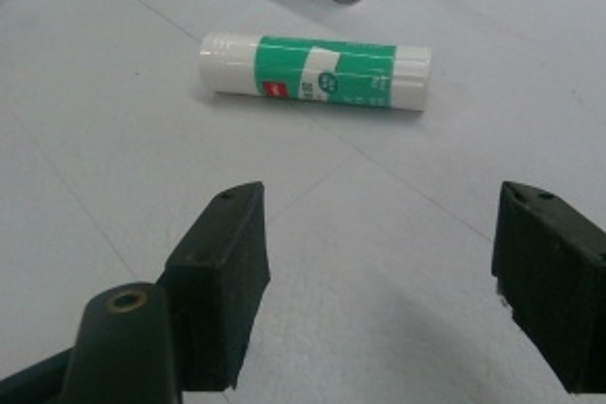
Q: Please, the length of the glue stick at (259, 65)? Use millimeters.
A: 96
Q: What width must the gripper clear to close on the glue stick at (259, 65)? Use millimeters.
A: 23
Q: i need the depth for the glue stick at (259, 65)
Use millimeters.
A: 185
